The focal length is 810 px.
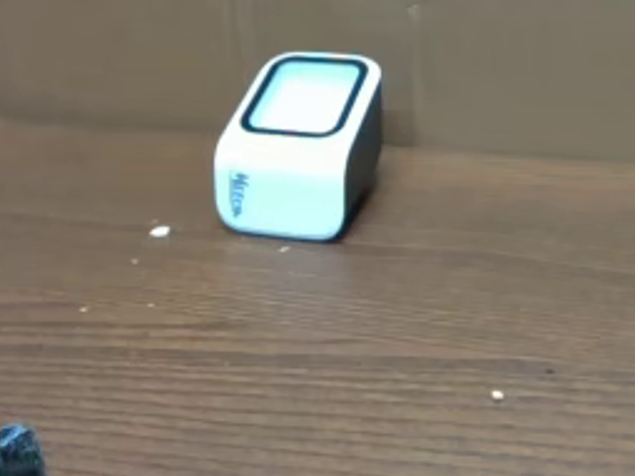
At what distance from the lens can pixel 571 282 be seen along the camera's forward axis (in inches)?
18.18

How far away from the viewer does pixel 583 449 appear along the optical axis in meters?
0.348

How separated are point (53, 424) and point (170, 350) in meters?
0.067

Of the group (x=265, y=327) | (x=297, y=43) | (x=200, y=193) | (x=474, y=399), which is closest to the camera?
(x=474, y=399)

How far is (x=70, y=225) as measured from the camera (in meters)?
0.581

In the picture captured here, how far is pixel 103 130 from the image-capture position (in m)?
0.739

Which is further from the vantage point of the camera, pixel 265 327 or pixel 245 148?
pixel 245 148

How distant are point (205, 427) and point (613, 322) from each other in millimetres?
216

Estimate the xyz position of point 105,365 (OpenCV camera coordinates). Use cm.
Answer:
(-10.6, 6.4, 43.8)

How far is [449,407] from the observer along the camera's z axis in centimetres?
38.0

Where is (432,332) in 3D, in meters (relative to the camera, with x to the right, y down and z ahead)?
(0.062, 0.050, 0.432)

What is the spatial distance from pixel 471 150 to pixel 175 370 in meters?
0.315

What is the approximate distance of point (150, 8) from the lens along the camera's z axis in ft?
2.250

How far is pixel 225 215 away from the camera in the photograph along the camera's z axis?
54.5cm

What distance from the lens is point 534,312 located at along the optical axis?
43.8 centimetres

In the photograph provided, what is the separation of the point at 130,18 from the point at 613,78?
401 millimetres

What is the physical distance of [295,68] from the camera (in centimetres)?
56.8

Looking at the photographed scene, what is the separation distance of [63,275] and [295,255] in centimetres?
14.1

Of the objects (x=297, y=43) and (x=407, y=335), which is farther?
(x=297, y=43)

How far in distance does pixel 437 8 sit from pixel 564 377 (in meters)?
0.316

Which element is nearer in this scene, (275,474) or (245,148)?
(275,474)

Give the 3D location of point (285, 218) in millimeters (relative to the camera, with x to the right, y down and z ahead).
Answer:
(-19, -14, 529)

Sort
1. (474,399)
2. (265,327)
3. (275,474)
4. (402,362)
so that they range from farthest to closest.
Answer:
1. (265,327)
2. (402,362)
3. (474,399)
4. (275,474)
